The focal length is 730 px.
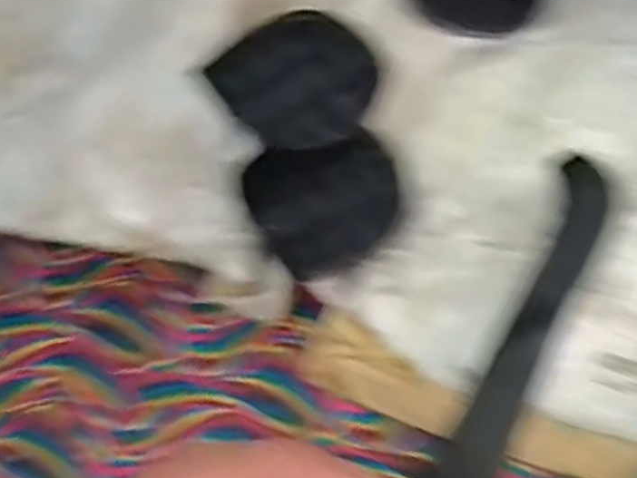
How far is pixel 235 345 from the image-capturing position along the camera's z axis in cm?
42.5

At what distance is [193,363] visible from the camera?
1.383 ft

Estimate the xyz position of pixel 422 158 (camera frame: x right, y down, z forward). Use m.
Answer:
(0.068, -0.053, 0.471)

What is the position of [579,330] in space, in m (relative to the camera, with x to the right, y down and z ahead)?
(0.152, 0.053, 0.420)

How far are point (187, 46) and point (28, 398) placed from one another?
0.22 meters

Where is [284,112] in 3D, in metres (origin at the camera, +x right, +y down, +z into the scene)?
(-0.020, -0.076, 0.437)

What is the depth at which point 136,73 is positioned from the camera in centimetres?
44.6

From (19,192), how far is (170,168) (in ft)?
0.29

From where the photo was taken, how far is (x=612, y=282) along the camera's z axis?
42.7 cm

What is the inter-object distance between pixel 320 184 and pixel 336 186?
1.0 cm

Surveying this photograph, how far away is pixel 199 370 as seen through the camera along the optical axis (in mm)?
421

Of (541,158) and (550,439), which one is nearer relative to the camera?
(550,439)

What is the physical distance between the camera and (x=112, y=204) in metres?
0.42

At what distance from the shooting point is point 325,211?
43.2cm

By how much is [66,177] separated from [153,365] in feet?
0.39

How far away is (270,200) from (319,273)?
0.169 feet

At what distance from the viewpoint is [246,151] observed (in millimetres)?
427

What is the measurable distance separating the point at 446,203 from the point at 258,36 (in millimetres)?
156

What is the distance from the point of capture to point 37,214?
1.383ft

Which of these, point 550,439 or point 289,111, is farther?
point 289,111

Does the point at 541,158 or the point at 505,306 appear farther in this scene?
the point at 541,158
